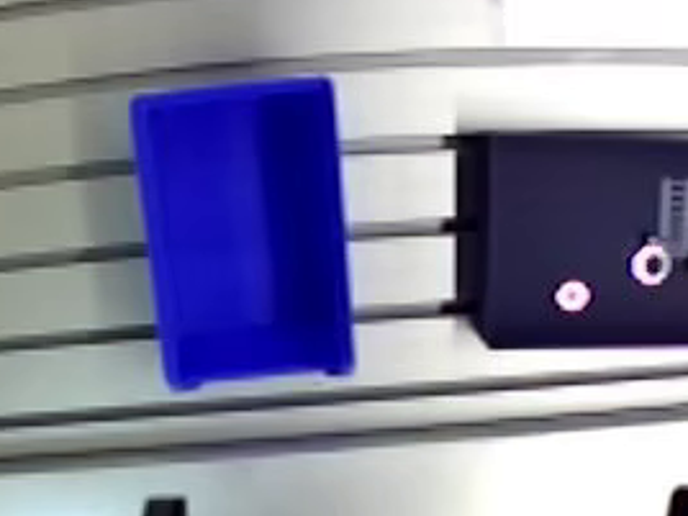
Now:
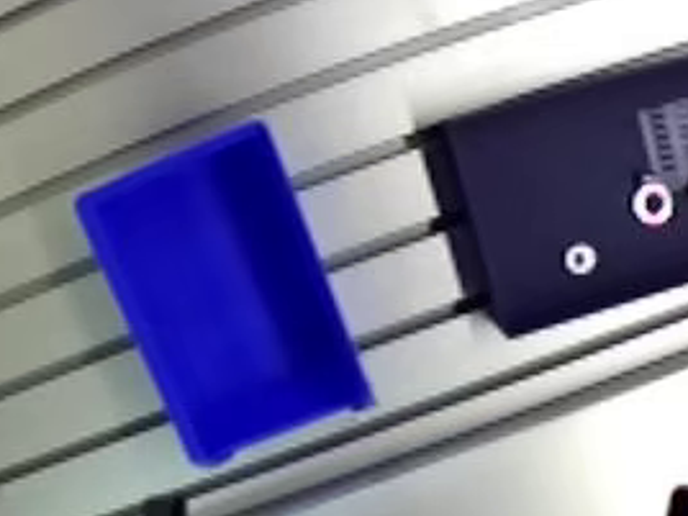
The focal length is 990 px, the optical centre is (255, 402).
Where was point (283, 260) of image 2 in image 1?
[308, 216]
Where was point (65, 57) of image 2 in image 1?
out of view
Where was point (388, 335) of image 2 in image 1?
[375, 315]
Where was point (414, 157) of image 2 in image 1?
[447, 157]
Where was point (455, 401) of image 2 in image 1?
[421, 394]
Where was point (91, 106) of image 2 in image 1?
[162, 19]
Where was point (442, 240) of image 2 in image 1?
[451, 240]
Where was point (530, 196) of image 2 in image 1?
[543, 224]
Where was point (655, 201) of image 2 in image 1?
[655, 263]
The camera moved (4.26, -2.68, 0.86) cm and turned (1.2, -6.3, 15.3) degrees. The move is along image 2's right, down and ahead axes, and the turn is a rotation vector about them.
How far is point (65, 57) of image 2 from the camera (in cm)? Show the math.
Match in image 1: out of view, so can't triangulate
Depth by eye ≈ 52.3 cm
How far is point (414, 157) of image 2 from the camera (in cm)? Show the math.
Match in image 1: (447, 157)
Lens distortion: too large to triangulate
Depth by eye ≈ 53.6 cm
